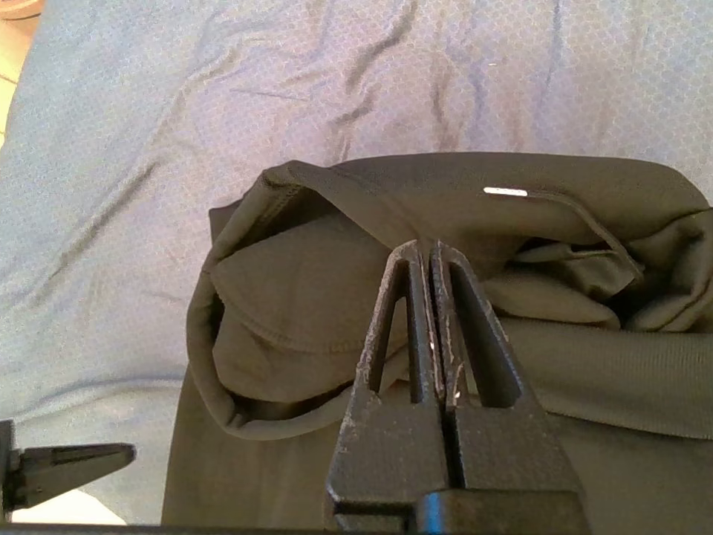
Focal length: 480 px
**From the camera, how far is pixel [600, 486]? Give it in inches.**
About 10.0 in

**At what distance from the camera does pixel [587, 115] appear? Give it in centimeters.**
About 33.8 cm

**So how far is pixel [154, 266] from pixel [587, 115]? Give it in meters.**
About 0.386 m

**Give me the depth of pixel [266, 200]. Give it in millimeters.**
About 310 mm

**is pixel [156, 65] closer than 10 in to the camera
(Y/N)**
N

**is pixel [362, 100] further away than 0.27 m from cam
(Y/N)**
Y

